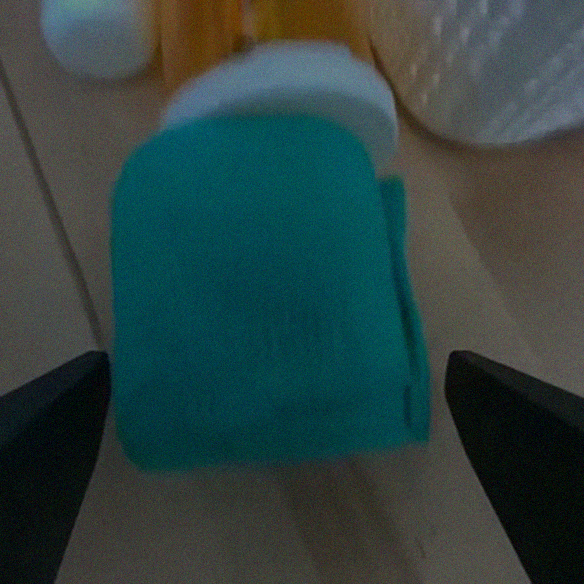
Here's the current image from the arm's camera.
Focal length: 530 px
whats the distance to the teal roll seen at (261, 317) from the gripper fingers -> 32 millimeters
